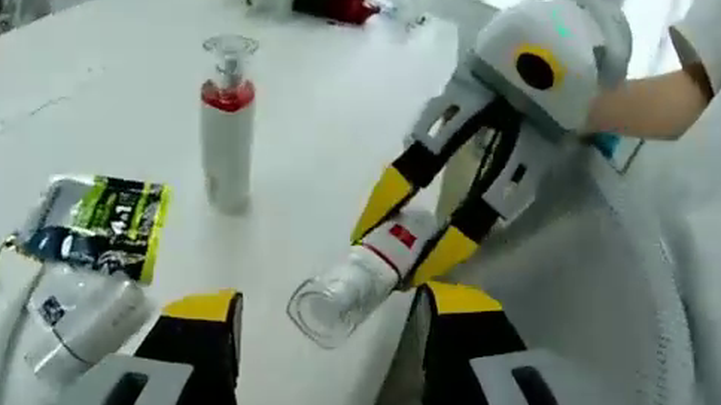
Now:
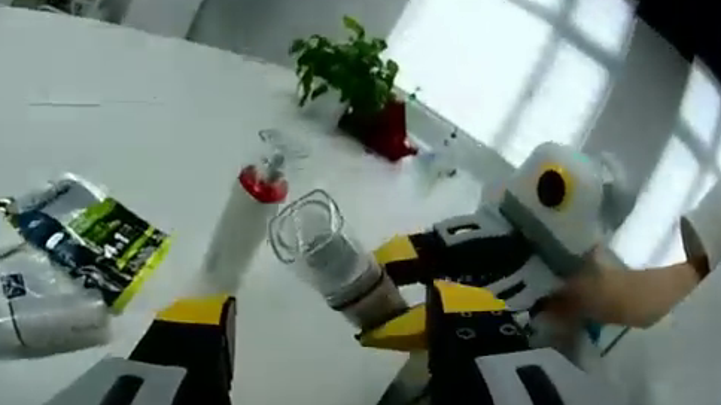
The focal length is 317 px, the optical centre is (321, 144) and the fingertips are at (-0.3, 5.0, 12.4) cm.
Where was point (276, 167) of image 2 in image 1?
[232, 72]
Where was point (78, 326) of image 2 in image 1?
[117, 318]
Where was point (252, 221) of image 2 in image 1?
[230, 133]
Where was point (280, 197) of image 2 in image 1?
[249, 98]
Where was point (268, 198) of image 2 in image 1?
[238, 105]
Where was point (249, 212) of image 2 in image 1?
[226, 124]
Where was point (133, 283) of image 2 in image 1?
[150, 247]
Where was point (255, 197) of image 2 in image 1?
[225, 109]
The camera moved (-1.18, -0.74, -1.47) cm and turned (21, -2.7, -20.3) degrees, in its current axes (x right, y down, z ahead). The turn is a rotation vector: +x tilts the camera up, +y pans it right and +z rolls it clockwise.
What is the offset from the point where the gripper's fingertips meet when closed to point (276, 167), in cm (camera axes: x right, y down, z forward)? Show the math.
Same point in image 1: (232, 72)
Lens distortion: too large to triangulate
Depth ≈ 25.7 cm
Right of the camera = (x − centre x) × depth ÷ focal length = (276 − 321) × 25.7 ÷ 317 = -3.6 cm
Down from the camera = (y − centre y) × depth ÷ focal length = (167 − 144) × 25.7 ÷ 317 = 1.9 cm
From the fingertips = (right, down, depth) − fingertips = (-3.6, 1.9, 25.7) − (-0.3, 5.0, 12.4) = (-3.3, -3.1, 13.3) cm
Between the fingers? no
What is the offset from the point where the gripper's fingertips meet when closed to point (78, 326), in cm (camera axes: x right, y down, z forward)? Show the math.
Same point in image 1: (117, 318)
Lens distortion: too large to triangulate
Depth ≈ 14.9 cm
Right of the camera ≈ -17.7 cm
Down from the camera ≈ 13.3 cm
From the fingertips = (right, down, depth) − fingertips = (-17.7, 13.3, 14.9) − (-0.3, 5.0, 12.4) = (-17.4, 8.3, 2.5) cm
Between the fingers? no
